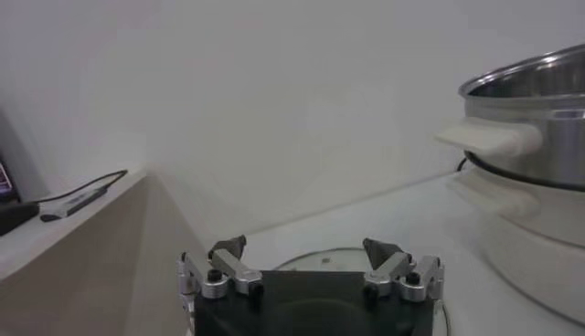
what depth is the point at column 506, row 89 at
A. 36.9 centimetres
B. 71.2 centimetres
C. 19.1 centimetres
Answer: A
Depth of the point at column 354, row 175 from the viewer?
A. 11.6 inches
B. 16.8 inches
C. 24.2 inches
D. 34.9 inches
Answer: C
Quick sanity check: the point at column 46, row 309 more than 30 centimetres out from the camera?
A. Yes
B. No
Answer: A
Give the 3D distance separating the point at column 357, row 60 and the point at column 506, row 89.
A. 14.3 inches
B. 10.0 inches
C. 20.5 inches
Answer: B
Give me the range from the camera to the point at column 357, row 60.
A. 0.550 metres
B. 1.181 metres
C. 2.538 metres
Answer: A
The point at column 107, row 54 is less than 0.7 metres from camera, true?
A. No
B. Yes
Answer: B
